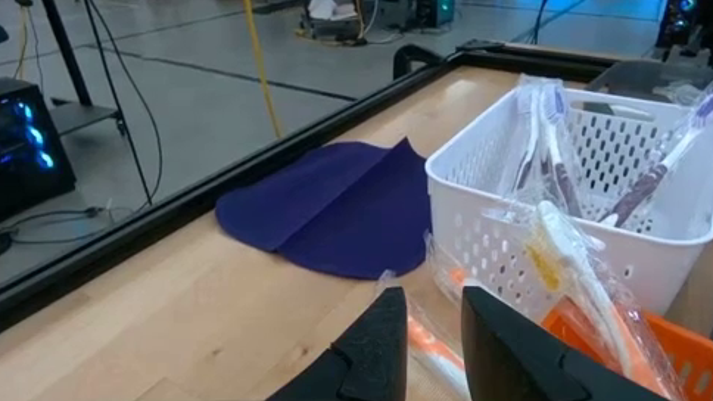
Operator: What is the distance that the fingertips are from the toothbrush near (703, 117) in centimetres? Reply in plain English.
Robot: The straight-line distance between the gripper tips and the toothbrush near (703, 117) is 28.2 cm.
